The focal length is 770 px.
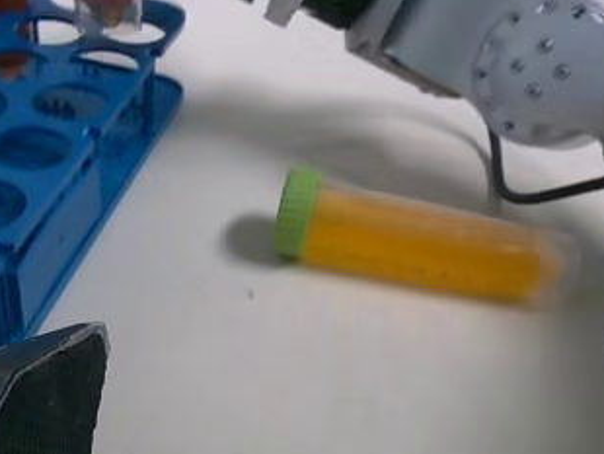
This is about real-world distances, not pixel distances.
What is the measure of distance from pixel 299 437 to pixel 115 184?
5.45 inches

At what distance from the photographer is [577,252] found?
0.985 ft

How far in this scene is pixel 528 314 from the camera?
0.951ft

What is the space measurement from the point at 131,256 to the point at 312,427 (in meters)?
0.100

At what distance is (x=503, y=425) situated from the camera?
0.244 m

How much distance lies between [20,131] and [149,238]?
6.1 centimetres

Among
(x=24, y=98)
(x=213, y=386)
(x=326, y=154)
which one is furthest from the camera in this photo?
(x=326, y=154)

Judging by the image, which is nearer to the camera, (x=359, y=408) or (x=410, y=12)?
(x=359, y=408)

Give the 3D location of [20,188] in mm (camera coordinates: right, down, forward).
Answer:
(-89, -12, 242)

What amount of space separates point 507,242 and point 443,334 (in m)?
0.043

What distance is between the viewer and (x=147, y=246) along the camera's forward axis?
294 millimetres

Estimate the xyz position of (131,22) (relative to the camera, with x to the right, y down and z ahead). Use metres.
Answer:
(-0.075, -0.089, 0.340)

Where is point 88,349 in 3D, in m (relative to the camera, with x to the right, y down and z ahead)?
(-0.027, 0.015, 0.095)

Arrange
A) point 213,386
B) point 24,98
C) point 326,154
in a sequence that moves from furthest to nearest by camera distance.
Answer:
point 326,154, point 24,98, point 213,386

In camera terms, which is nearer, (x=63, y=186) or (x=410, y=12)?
(x=63, y=186)

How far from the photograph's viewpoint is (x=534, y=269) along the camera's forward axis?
289 millimetres

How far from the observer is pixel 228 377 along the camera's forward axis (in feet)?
0.808

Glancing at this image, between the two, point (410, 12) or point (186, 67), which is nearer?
point (410, 12)

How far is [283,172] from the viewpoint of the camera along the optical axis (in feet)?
1.129

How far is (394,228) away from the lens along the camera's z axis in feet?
0.946

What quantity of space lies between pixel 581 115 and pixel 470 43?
0.051 meters

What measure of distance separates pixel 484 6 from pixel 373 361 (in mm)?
144

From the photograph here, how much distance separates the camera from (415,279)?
29.4cm
